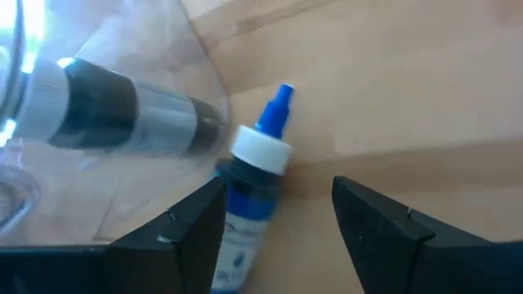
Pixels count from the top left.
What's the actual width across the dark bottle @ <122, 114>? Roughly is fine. 3 centimeters.
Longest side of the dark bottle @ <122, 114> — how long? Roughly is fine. 9 centimeters.
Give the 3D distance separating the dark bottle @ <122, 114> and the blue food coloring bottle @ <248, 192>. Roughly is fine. 6 centimeters.
